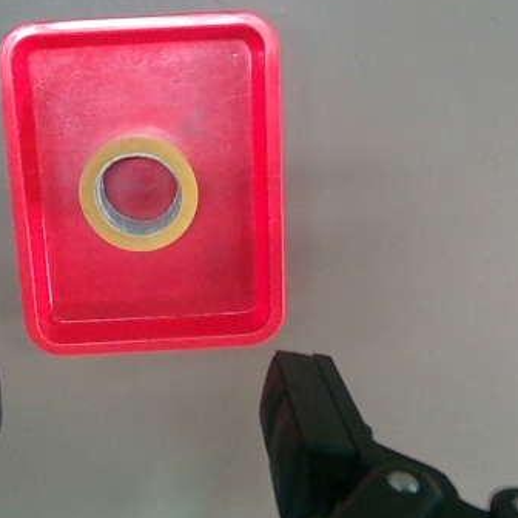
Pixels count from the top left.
The estimated width of the red tray is 264 millimeters.
A gripper closing on the tape @ [133, 235] needs an opening of about 114 millimeters.
The tape @ [133, 235] appears at a camera distance of 582 millimeters.
